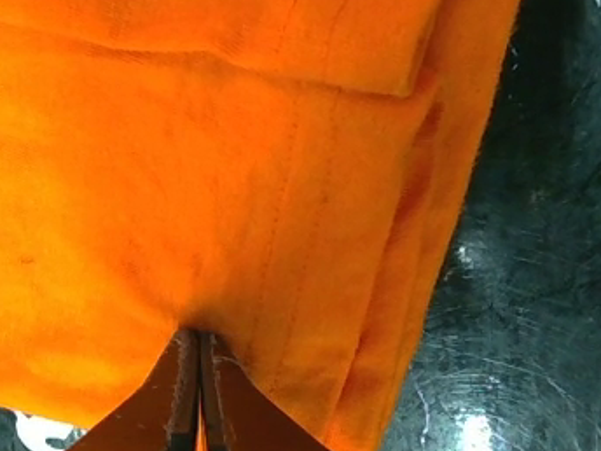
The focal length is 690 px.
Measure how far the spot at pixel x=140, y=277 and the spot at pixel x=589, y=27 are from each other. Give it in centimetres. Round it.
Answer:
9 centimetres
Tell me how far into the scene the spot at pixel x=248, y=364 sits, measured from the camera. Give it in centimetres. Round it.
Answer:
14 centimetres
Can you tell how far the spot at pixel x=9, y=91 is from the camera (centimetres)? Round it.
Answer:
13 centimetres
Work out how far the spot at pixel x=589, y=27 is from the camera's viewpoint. Give it in centimetres. Round it.
Answer:
11 centimetres
Tell me how far into the scene the spot at pixel x=444, y=299 sits, measured from the camera. Give it in centimetres. Round it.
Answer:
14 centimetres
